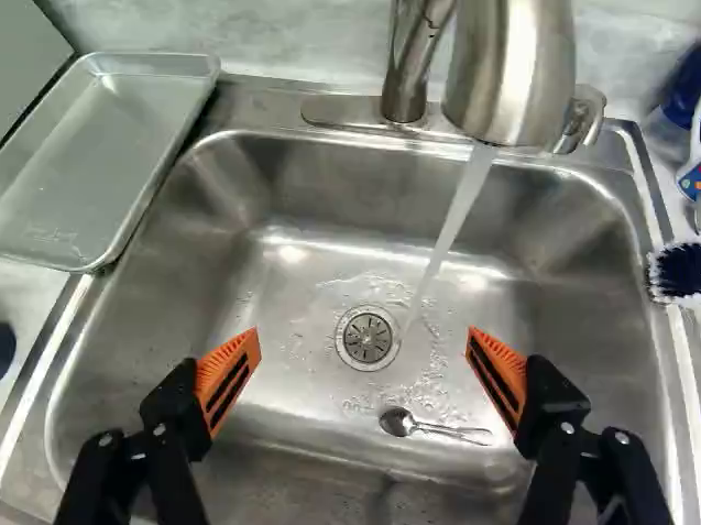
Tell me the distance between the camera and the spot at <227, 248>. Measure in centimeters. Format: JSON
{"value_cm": 42.5}
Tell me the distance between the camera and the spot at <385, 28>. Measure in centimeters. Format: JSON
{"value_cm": 32.6}
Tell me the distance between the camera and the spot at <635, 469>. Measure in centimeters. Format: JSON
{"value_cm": 7.8}
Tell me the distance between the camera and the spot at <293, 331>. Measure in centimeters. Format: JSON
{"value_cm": 44.7}
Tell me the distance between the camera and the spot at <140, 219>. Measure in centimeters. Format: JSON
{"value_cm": 29.2}
